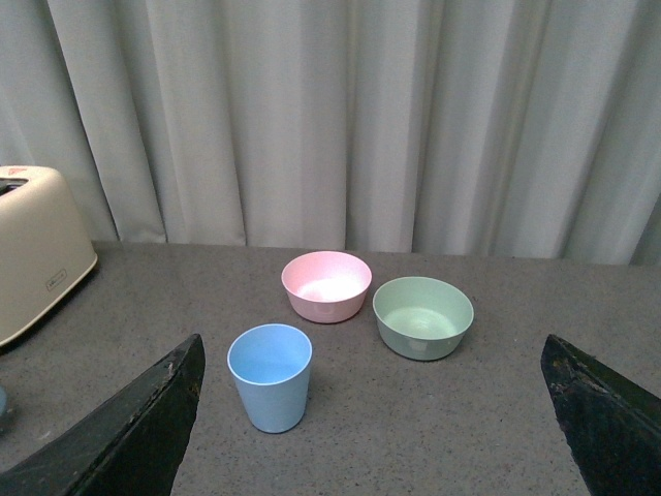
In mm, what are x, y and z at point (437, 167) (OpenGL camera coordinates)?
(169, 135, -654)

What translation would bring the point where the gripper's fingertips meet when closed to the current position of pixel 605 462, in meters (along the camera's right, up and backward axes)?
(0.046, -0.018, 0.021)

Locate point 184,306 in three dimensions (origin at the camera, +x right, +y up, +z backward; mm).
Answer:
(-202, -74, -566)

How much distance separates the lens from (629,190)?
629mm

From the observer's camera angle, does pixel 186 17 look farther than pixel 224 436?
Yes

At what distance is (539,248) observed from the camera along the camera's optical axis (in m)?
0.688

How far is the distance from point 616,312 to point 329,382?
15.96 inches

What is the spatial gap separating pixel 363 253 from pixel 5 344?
19.83 inches

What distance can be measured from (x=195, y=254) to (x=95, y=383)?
0.898ft

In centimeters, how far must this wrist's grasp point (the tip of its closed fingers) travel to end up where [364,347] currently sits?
40.5

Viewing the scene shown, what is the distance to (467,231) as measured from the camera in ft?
2.209

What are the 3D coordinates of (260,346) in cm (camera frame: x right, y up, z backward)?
(-7.0, -9.3, -40.9)

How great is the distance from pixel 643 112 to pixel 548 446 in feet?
1.619

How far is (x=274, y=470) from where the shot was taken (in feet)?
1.190

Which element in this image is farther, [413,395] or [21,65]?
[21,65]

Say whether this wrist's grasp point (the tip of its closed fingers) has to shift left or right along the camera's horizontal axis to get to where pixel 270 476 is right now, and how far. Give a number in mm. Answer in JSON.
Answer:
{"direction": "left", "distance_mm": 61}

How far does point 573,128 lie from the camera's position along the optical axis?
584 mm

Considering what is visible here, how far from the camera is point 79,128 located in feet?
2.011

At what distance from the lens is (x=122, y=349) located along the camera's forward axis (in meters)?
0.495

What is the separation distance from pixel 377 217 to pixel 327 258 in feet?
0.428

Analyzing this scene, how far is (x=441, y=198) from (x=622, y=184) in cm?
27.6

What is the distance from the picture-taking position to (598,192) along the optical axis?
0.658 meters

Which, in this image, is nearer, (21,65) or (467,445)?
(467,445)

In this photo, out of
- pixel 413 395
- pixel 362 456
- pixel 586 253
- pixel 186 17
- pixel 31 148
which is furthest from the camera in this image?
pixel 586 253

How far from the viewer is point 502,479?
35.4 centimetres

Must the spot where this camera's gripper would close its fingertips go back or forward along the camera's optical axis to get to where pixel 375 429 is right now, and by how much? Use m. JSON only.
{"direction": "forward", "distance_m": 0.297}

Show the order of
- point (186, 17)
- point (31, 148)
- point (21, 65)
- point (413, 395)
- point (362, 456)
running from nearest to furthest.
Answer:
point (362, 456)
point (413, 395)
point (186, 17)
point (21, 65)
point (31, 148)
